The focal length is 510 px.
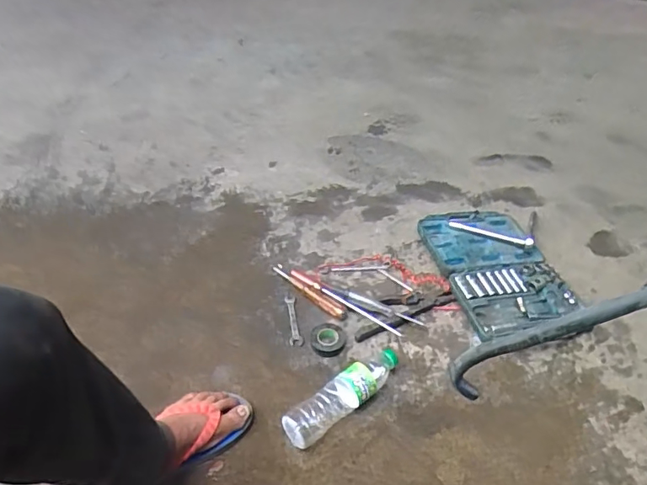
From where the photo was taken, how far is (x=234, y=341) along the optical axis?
92.8 centimetres

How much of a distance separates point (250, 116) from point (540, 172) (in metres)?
0.85

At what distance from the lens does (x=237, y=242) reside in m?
1.13

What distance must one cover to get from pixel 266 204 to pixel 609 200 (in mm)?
854

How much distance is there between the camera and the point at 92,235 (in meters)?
1.13

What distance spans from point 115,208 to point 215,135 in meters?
0.41

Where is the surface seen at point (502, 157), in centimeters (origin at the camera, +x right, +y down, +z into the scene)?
(50.2, -23.7, 141.0)

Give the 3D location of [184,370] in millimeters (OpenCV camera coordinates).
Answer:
(-234, 218, 879)

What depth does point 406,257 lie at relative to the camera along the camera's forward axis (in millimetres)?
1118

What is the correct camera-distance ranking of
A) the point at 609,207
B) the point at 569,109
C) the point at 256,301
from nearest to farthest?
1. the point at 256,301
2. the point at 609,207
3. the point at 569,109

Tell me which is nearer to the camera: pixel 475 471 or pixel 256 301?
pixel 475 471

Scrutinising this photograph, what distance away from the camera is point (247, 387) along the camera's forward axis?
33.90 inches

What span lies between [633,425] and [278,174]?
944mm

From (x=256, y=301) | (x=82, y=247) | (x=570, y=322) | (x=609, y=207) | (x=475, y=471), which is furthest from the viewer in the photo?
(x=609, y=207)

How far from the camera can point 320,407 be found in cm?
79.6

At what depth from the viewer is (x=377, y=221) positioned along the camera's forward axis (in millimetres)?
1198

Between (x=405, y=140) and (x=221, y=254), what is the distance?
67.5cm

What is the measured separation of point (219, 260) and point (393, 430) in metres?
0.50

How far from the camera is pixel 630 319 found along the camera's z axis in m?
0.97

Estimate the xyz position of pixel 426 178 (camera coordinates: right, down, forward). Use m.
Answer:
(0.272, -0.167, 1.331)

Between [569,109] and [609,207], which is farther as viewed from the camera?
[569,109]

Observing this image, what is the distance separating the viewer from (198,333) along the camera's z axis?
937mm

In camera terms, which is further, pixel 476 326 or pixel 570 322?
pixel 476 326
